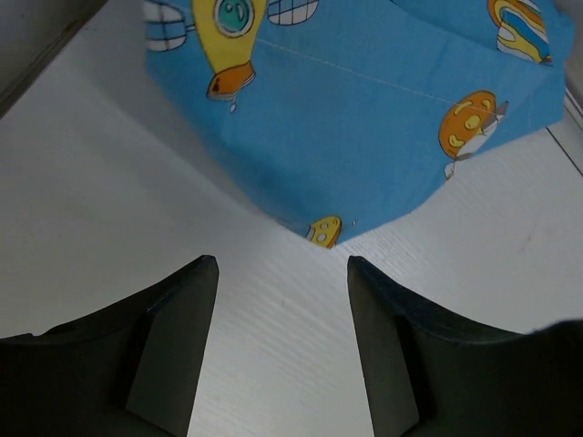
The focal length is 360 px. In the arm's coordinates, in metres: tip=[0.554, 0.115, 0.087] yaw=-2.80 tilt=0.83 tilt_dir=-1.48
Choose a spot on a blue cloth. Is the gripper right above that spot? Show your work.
Blue cloth: at (359, 102)
Spot straight below the gripper: (256, 241)
Offset right in the picture ≈ 0.036 m
Offset up in the picture ≈ 0.068 m
Picture right, in the arm's axes = (cos(yaw), sin(yaw)) = (cos(-2.80), sin(-2.80)) = (-0.942, -0.335)
Picture up, in the arm's axes = (-sin(yaw), cos(yaw)) = (0.335, -0.942)
Move = offset right · picture right + offset up · picture up = 0.036 · (-0.942, -0.335) + 0.068 · (0.335, -0.942) = (-0.011, -0.076) m
Target = tip + move = (0.554, 0.115) + (-0.011, -0.076) = (0.543, 0.039) m
Distance to move = √((-0.011)² + (-0.076)²) = 0.077 m
Lined up (within 0.02 m)? 0.077 ≥ 0.02, so no
